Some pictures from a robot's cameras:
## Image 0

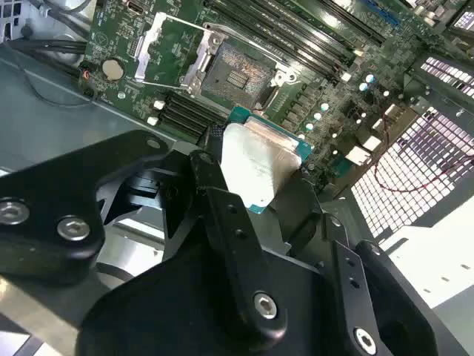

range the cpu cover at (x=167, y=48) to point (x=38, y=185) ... 25 cm
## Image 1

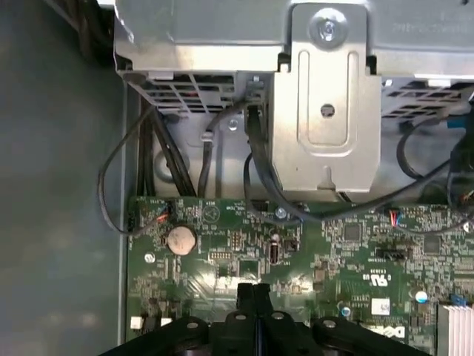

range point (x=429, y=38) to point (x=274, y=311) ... 14 cm
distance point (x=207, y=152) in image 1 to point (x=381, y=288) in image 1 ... 16 cm
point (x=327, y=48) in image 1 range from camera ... 13 cm
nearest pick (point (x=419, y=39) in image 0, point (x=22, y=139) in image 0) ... Point (x=22, y=139) in image 0
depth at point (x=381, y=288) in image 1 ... 21 cm
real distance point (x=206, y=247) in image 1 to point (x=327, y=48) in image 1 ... 15 cm
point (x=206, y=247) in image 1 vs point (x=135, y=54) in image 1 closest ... Point (x=135, y=54) in image 1
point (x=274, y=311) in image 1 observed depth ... 12 cm
